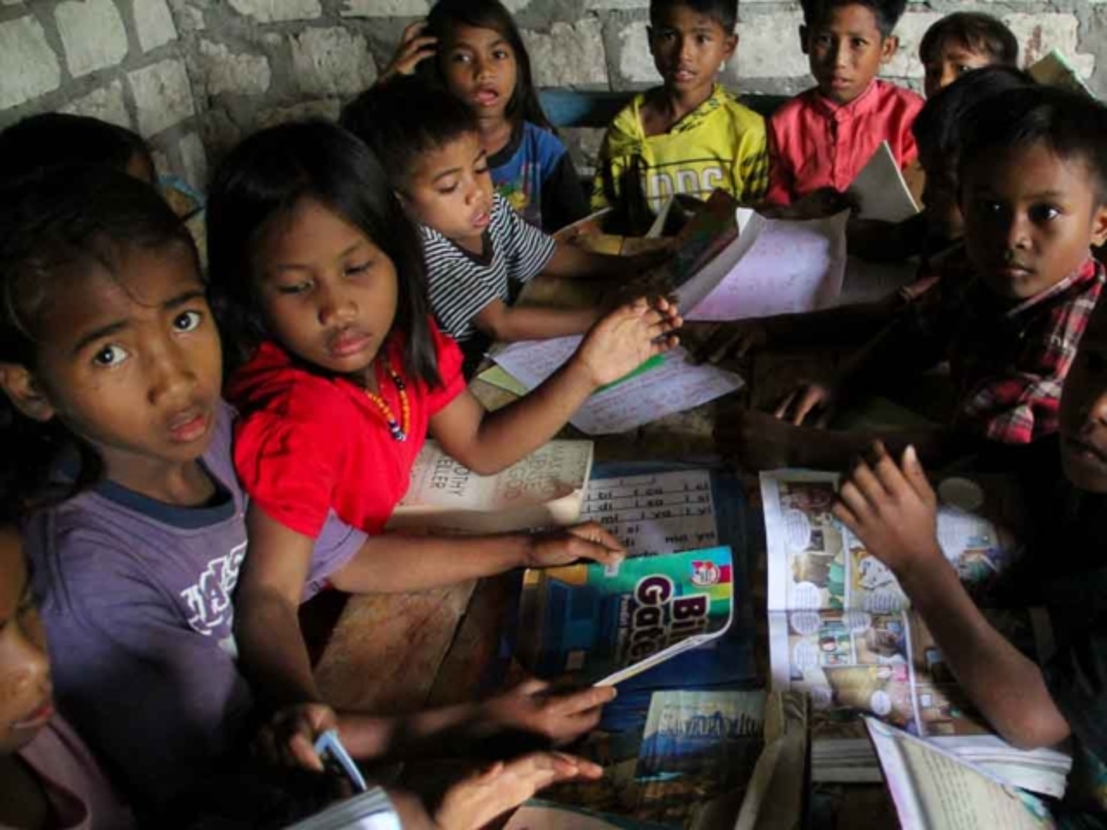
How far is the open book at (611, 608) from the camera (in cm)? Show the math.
Edges: (516, 635), (734, 607)
True size ≈ 20.9 cm
Size in pixels = √((734 − 516)² + (635 − 607)²) = 220 px
Focal length ≈ 940 px
Depth = focal length × true size ÷ size in pixels = 940 × 20.9 ÷ 220 = 89.3 cm
